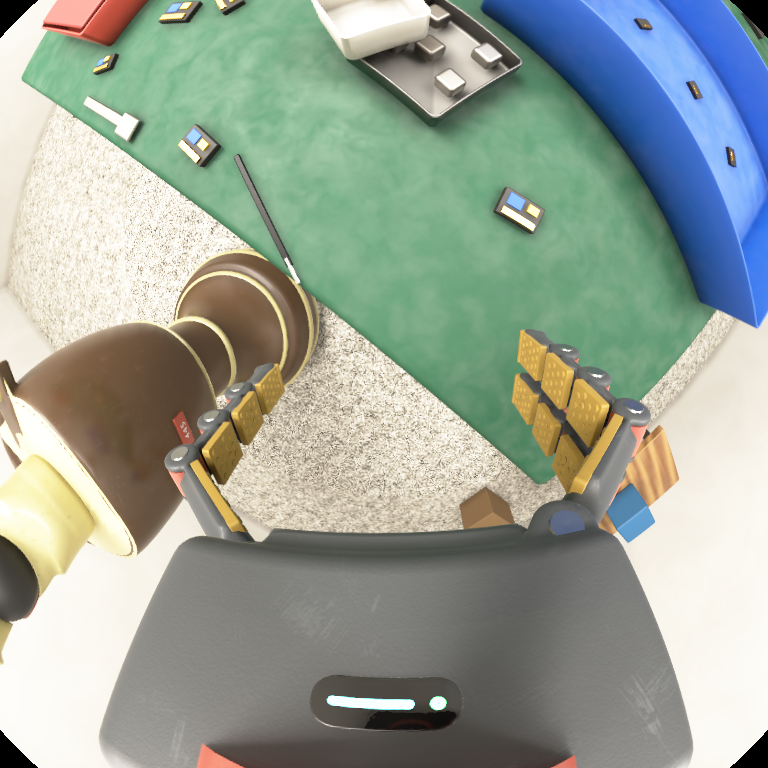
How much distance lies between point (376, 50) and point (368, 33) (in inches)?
1.48

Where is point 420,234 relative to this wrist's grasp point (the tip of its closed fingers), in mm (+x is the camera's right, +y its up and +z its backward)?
(32, 157, -144)

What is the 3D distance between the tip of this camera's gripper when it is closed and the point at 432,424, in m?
1.148

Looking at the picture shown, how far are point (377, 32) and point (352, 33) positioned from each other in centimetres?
5.8

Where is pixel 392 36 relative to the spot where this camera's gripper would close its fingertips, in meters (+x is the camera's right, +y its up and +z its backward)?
(0.000, 0.321, 0.008)

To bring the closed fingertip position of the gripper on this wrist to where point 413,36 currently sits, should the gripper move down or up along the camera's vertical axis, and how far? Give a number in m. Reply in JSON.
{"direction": "up", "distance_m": 0.334}

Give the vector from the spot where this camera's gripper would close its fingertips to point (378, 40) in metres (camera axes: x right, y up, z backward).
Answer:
(-0.013, 0.316, 0.005)

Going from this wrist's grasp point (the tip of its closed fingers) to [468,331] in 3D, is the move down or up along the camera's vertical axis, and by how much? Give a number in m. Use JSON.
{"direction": "up", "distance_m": 0.056}

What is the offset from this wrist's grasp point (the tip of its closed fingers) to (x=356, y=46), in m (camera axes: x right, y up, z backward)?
(-0.033, 0.307, 0.003)

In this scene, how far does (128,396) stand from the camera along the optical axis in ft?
1.108

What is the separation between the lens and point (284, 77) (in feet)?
0.727

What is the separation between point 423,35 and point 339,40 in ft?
0.284

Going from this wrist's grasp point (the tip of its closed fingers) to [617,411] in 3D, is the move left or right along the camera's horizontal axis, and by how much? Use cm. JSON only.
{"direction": "right", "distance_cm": 6.8}

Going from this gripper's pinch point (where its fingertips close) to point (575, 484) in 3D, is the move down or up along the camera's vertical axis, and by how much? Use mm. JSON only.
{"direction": "down", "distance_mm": 30}

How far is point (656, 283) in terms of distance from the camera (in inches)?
12.17

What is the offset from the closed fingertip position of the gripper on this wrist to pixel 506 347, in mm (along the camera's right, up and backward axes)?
(146, 39, -200)

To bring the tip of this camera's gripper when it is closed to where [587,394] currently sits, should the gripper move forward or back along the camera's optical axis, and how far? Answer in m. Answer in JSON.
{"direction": "back", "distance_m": 0.075}

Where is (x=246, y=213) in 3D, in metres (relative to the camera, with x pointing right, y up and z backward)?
(-0.161, 0.199, -0.302)

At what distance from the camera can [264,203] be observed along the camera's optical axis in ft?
0.977

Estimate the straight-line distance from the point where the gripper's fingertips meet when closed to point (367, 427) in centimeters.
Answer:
115.4
